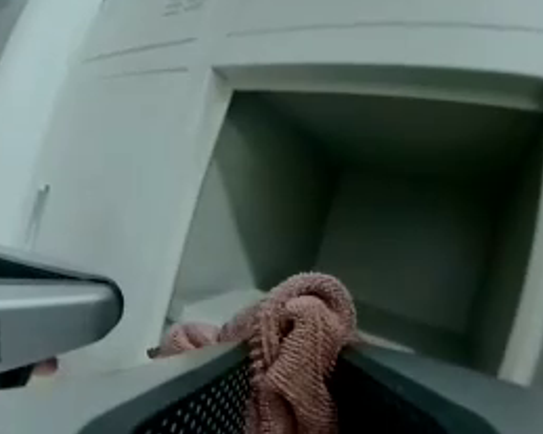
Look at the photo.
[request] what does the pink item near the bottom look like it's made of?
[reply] soft fabric, maybe terry cloth
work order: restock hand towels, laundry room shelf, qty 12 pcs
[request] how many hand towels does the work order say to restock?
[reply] 12 pcs
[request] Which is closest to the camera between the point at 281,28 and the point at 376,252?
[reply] point at 281,28
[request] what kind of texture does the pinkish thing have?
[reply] ribbed and fuzzy
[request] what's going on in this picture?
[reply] a pinkish cloth is bunched up over a dark gripper in front of an open, empty-looking compartment in a pale panel.
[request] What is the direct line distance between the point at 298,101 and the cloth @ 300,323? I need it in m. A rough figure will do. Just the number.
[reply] 0.22
